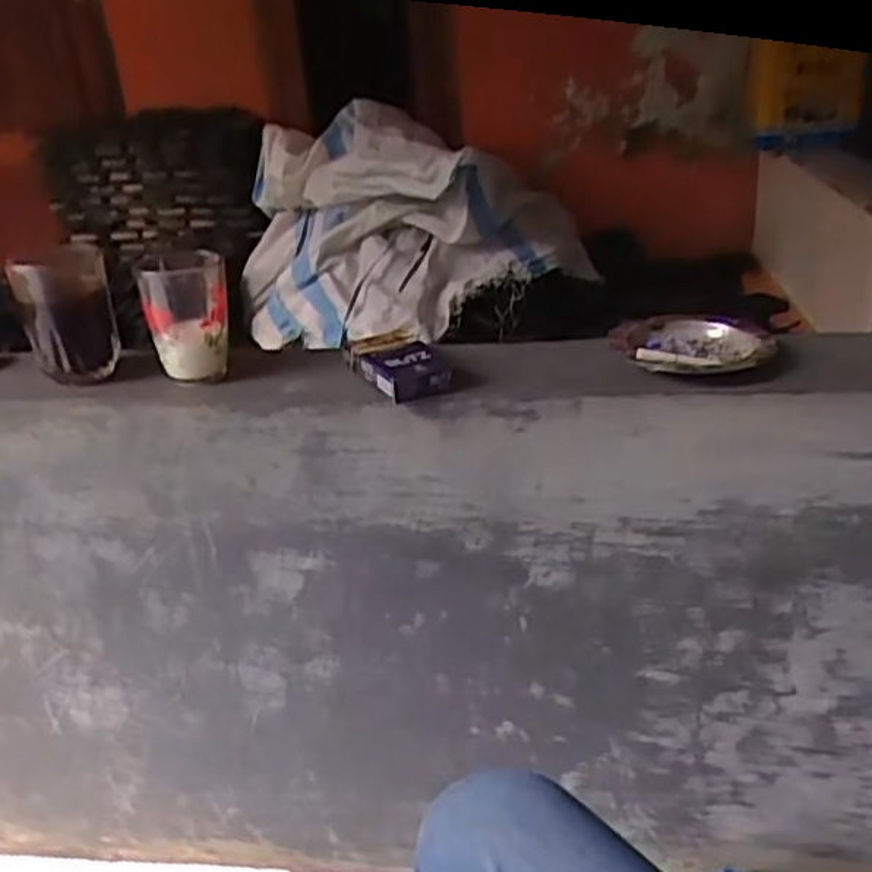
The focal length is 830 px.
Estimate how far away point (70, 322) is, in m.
0.63
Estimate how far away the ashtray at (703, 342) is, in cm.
62.7
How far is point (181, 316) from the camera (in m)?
0.62
